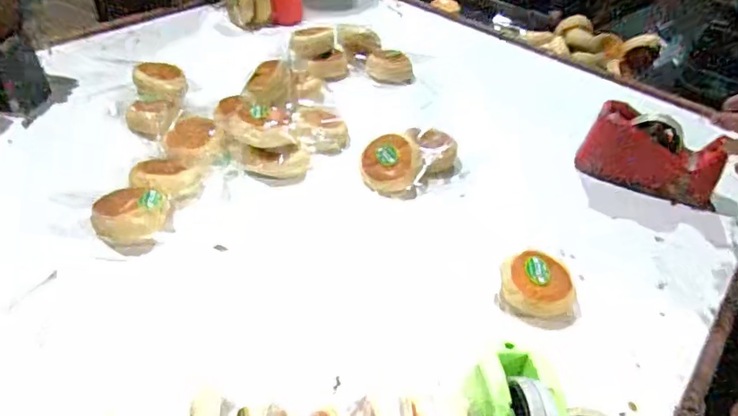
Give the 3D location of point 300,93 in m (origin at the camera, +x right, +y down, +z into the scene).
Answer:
(-0.117, -0.195, 0.923)

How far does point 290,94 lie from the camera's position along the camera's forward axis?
890 mm

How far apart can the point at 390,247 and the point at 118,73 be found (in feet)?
2.038

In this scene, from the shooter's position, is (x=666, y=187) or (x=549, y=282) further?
(x=666, y=187)

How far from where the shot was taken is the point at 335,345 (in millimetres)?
623

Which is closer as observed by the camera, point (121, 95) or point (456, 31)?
point (121, 95)

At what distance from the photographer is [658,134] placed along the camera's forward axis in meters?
0.842

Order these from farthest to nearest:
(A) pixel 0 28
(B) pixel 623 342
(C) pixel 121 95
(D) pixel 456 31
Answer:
(D) pixel 456 31 → (C) pixel 121 95 → (A) pixel 0 28 → (B) pixel 623 342

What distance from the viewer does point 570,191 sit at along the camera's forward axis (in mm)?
851

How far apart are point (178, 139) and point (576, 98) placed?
2.300ft

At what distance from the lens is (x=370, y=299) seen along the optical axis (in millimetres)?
677

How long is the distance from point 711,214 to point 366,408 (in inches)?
26.83

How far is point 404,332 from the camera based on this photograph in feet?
2.118

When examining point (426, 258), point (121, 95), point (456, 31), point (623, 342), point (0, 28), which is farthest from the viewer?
point (456, 31)

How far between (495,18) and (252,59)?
0.937m

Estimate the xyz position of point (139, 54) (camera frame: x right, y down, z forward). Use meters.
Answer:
(-0.451, -0.302, 1.063)

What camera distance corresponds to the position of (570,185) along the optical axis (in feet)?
2.828

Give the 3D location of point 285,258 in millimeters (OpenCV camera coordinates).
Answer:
(-108, 65, 697)

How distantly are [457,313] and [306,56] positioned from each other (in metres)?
0.579

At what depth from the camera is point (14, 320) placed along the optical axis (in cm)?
56.8

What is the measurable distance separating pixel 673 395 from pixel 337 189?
49.1 centimetres

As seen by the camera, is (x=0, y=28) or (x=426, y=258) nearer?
(x=426, y=258)

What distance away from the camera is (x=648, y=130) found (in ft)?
2.785
